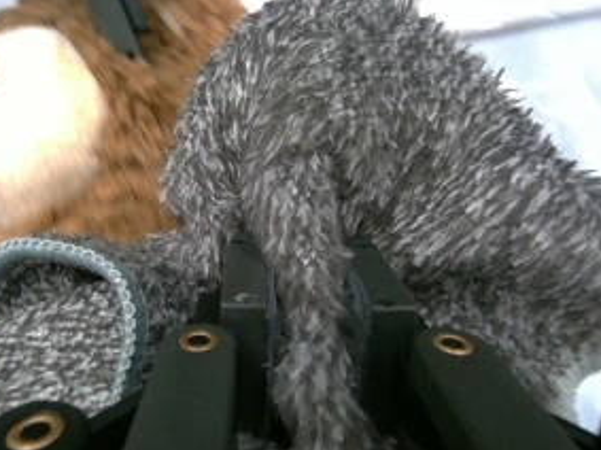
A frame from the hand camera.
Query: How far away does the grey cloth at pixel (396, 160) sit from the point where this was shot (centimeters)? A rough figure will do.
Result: 10cm.
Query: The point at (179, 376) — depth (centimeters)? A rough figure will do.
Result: 6cm.
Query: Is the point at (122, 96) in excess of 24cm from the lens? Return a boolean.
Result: False
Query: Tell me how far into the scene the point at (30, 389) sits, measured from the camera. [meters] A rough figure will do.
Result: 0.08m.
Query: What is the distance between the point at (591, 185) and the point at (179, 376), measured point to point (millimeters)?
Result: 93mm.
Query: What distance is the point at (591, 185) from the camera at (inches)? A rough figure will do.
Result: 4in.
